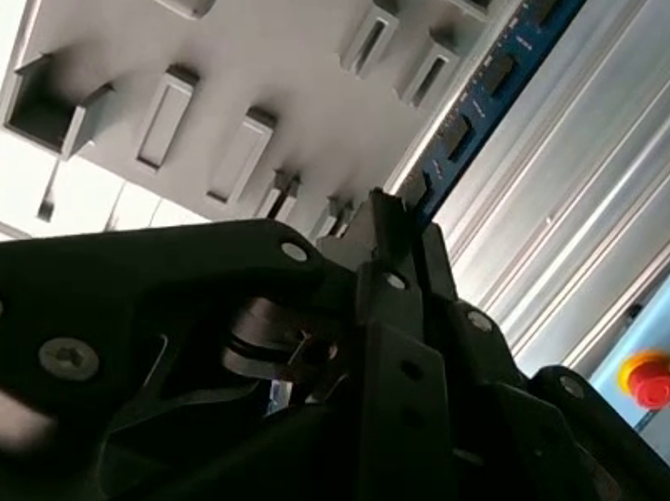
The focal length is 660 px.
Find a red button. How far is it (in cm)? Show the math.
Position in the image: (654, 385)
Opposite edges: (643, 364), (664, 405)
Size in the image = sqrt((664 - 643)^2 + (405 - 364)^2) = 46 px
Physical size: about 3.0 cm
Depth = focal length * physical size / size in the image = 660 * 3.0 / 46 = 43.0 cm
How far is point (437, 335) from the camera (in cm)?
12.8
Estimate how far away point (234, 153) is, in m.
0.370
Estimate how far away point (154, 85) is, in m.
0.359
